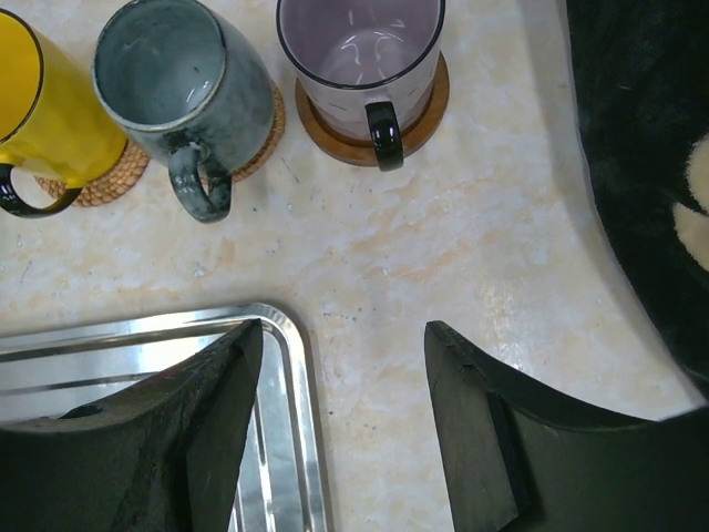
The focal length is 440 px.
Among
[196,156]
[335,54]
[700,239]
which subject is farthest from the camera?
[335,54]

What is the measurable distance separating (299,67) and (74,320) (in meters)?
0.260

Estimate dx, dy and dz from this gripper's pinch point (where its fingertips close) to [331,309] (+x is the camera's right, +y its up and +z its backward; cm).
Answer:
(-1.2, -0.8, -15.9)

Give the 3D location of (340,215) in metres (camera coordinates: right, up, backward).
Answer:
(-0.010, 0.039, -0.312)

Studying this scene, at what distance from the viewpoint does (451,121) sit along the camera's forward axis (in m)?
0.308

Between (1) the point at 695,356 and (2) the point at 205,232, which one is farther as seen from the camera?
(2) the point at 205,232

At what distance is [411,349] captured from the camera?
0.299 m

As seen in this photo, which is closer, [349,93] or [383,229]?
[349,93]

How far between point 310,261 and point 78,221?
0.190 meters

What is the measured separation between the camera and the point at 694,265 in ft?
0.721

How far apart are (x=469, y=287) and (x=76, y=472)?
0.890 feet

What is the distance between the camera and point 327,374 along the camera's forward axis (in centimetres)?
30.5

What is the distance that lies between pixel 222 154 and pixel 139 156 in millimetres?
108

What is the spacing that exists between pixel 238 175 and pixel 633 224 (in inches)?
10.19

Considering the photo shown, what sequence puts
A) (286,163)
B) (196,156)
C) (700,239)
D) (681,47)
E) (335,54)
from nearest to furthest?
(681,47)
(700,239)
(196,156)
(335,54)
(286,163)

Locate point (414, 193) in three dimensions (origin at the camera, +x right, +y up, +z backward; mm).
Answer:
(43, 54, -307)

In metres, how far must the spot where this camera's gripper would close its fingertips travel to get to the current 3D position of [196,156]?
0.151

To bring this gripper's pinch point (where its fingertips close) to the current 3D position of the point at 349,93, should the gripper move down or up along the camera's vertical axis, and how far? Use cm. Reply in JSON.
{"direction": "up", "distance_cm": 11.2}

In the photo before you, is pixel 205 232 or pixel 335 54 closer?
pixel 335 54

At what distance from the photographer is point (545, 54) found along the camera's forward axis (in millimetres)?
303

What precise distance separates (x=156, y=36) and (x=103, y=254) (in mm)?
165

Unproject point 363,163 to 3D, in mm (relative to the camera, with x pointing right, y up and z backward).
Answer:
(7, 75, -307)

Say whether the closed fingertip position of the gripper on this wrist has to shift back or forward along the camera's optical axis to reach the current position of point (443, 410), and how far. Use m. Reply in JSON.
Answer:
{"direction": "back", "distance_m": 0.027}

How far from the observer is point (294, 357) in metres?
0.300

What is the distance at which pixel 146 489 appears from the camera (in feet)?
0.212

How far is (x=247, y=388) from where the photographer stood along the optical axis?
12.9 cm

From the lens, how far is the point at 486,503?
0.086 meters
